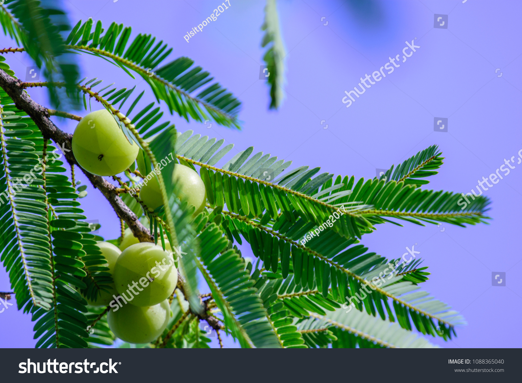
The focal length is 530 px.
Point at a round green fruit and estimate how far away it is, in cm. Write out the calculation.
Location: (102, 145)
Edge pixels: (82, 118), (123, 171)
Size in the image = √((123 − 82)² + (171 − 118)²) = 67 px
Physical size ≈ 2.8 cm
Depth = focal length × physical size ÷ size in the image = 530 × 2.8 ÷ 67 = 22.1 cm
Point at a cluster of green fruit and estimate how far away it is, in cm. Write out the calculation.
Location: (131, 253)
Edge pixels: (109, 112), (150, 341)
Size in the image = √((150 − 109)² + (341 − 112)²) = 233 px
Physical size ≈ 10.1 cm
Depth = focal length × physical size ÷ size in the image = 530 × 10.1 ÷ 233 = 23.0 cm
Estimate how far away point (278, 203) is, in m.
0.242
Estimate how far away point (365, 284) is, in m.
0.227
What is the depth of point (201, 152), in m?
0.248
